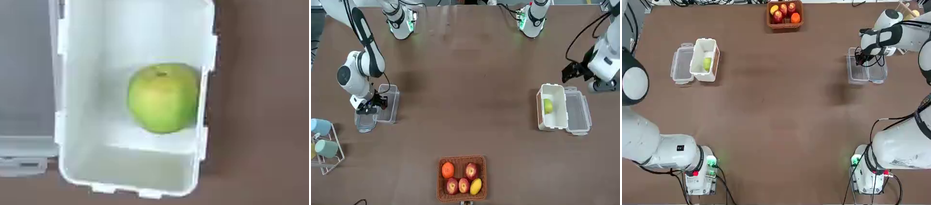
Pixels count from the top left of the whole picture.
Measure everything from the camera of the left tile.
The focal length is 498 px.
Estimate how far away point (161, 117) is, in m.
0.506
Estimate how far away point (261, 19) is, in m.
0.587
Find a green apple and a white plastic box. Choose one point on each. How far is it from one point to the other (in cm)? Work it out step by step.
Green apple: pixel (164, 97), depth ≈ 50.2 cm
White plastic box: pixel (138, 168), depth ≈ 57.8 cm
Offset in the image plane ≈ 9.4 cm
Depth offset = 57.8 − 50.2 = 7.6 cm
Total distance = √(offset in the image plane² + depth offset²) = √(9.4² + 7.6²) = 12.1 cm
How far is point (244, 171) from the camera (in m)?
0.625
